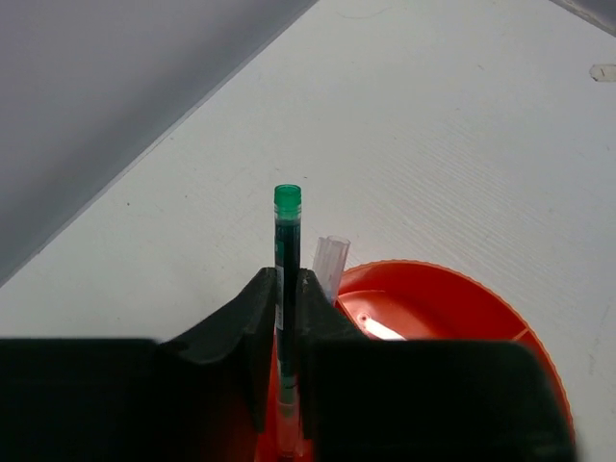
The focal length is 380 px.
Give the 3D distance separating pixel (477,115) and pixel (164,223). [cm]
About 29.2 centimeters.
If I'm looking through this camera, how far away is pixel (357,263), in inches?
About 11.5 inches.
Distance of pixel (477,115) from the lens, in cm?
About 34.4 centimeters.
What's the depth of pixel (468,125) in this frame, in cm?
About 34.0 centimeters.
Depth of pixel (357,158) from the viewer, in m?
About 0.324 meters.
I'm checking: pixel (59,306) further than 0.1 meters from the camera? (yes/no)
Yes.
